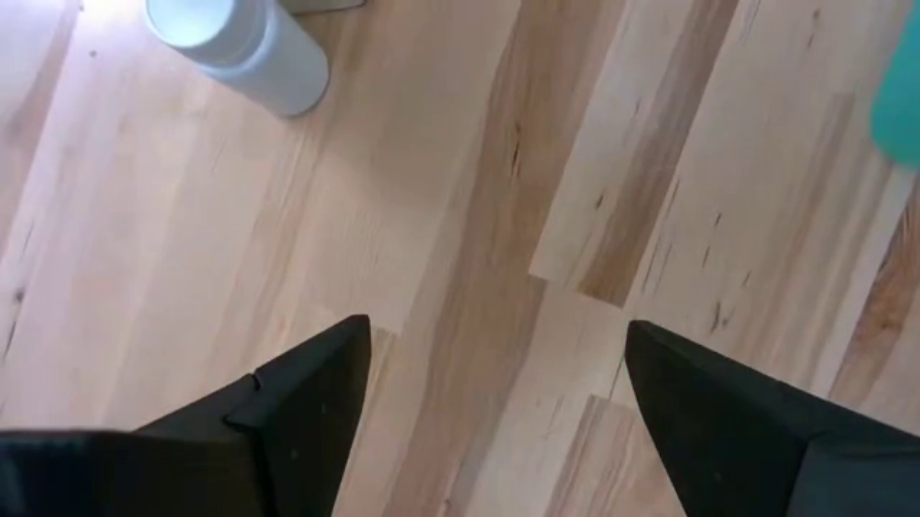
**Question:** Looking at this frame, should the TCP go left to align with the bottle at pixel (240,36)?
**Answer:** Yes.

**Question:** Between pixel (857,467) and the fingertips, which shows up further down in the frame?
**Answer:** In the frame, pixel (857,467) appears further down.

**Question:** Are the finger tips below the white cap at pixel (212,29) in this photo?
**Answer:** Yes.

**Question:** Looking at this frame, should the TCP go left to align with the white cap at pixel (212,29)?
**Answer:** Yes.

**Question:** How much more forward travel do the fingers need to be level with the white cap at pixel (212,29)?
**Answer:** The axial distance from the jaws to the white cap at pixel (212,29) is 7.6 cm.

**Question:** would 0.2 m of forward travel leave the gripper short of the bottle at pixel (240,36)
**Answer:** No.

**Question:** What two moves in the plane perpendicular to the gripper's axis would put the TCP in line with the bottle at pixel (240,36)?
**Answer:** In the gripper's own frame, pointing the fingers straight at the bottle at pixel (240,36) calls for a shift of 8.9 cm left and 7.5 cm up.

